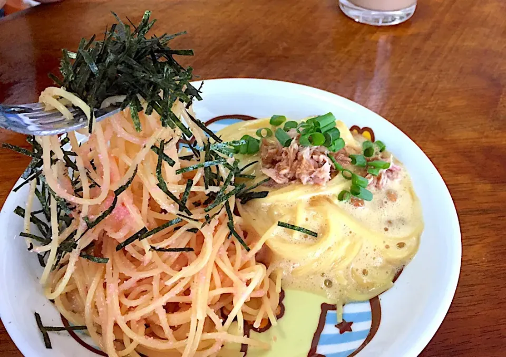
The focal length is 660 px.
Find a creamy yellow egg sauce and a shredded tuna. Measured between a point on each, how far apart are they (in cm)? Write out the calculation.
Creamy yellow egg sauce: pixel (339, 228), depth ≈ 34.8 cm
Shredded tuna: pixel (295, 163), depth ≈ 35.3 cm
Difference across the image ≈ 4.1 cm
Depth difference = 35.3 − 34.8 = 0.5 cm
Distance = √(difference across the image² + depth difference²) = √(4.1² + 0.5²) = 4.1 cm
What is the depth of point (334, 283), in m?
0.340
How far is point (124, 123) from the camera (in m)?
0.302
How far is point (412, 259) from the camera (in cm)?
33.3
